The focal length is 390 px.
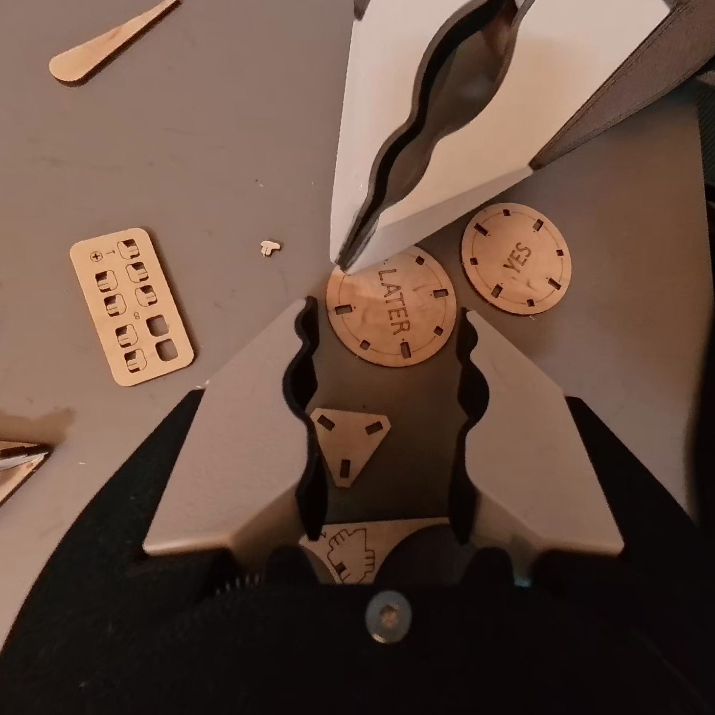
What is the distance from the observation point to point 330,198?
16.3cm

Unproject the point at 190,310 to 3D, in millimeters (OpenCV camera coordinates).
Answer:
(-59, -18, 148)

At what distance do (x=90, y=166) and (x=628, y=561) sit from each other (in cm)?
19.6

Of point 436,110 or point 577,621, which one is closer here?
point 577,621

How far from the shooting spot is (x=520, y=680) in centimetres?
4.4

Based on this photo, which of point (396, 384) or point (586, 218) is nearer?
point (396, 384)

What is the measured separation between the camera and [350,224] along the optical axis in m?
0.12

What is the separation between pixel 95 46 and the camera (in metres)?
0.16

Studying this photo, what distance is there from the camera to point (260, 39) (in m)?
0.17

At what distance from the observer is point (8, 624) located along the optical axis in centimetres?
12.6

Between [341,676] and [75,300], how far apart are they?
0.15 metres

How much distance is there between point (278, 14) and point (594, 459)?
0.22 meters

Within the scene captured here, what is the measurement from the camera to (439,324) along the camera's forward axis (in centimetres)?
15.7

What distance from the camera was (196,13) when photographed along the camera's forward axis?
170 millimetres

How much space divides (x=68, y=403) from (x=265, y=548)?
4.18 inches

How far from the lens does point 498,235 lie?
0.17 m

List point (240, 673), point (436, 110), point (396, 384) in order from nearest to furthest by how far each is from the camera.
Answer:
point (240, 673) → point (396, 384) → point (436, 110)

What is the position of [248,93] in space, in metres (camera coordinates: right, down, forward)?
(-0.044, -0.111, 0.167)

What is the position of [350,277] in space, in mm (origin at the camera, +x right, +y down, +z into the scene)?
(-2, -32, 155)

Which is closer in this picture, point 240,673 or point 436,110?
point 240,673

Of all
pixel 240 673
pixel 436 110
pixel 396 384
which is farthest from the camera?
pixel 436 110

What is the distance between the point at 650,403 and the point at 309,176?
17.8 centimetres

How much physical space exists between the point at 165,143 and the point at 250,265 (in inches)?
2.29
